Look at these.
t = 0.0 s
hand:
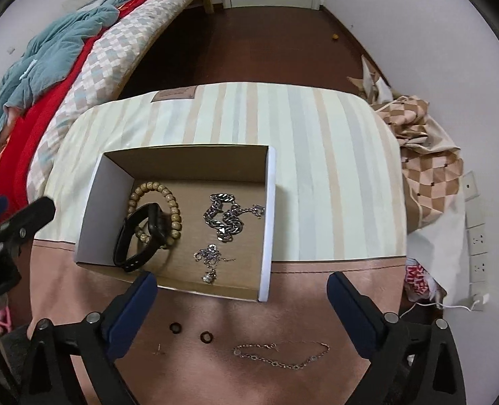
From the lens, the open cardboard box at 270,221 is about 0.145 m away.
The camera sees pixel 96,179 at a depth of 0.173 m.
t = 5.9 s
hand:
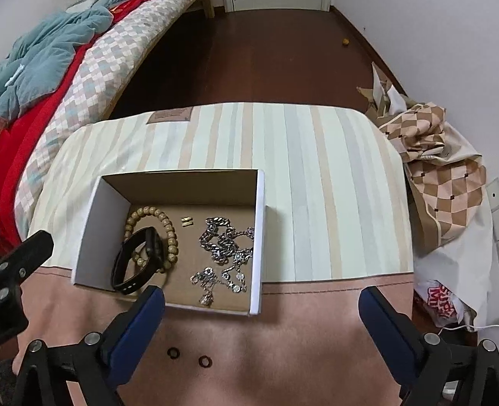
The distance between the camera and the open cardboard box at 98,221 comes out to 0.219 m.
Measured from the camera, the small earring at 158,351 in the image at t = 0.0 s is 0.174 m away.
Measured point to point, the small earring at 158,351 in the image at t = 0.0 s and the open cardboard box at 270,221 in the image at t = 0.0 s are 0.196 m apart.
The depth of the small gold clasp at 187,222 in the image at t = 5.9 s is 0.265 m.
